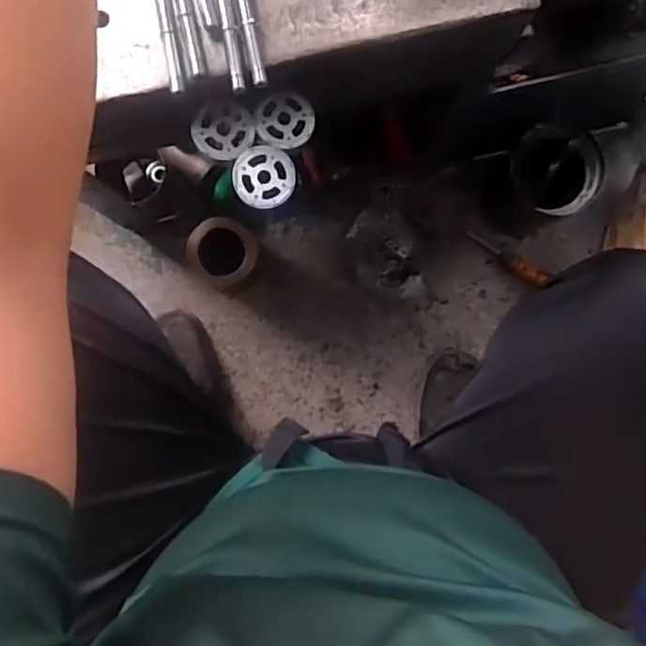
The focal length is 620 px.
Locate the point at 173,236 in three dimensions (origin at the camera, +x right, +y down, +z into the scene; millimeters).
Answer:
(-223, -129, 918)

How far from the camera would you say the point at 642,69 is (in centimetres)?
85.4

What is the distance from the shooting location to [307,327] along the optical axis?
910 mm

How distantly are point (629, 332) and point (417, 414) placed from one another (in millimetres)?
467

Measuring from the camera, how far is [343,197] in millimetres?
942

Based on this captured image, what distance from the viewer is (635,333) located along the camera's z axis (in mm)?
470

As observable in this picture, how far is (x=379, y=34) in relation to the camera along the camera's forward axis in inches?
19.29

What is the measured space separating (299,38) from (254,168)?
4.24 inches

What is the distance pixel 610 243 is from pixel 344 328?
1.316ft

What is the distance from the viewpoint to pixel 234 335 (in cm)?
91.5

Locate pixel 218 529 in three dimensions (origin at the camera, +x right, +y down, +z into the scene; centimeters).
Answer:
(-7.1, 14.0, 41.9)

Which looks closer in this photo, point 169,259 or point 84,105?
point 84,105

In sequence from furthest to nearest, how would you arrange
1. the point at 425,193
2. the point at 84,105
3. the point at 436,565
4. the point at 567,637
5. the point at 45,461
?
the point at 425,193, the point at 436,565, the point at 567,637, the point at 84,105, the point at 45,461

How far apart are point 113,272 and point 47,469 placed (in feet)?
2.429

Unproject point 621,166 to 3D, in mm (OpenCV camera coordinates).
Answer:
(441, -231, 913)

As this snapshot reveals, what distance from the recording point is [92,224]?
91.4cm

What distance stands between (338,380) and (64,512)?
686mm

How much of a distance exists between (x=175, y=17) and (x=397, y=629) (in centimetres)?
44.6

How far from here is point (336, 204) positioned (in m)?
0.942

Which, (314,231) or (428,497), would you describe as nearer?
(428,497)

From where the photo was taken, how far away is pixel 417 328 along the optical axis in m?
0.917

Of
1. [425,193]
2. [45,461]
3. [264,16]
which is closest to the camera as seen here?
[45,461]

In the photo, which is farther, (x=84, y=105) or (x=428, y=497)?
(x=428, y=497)
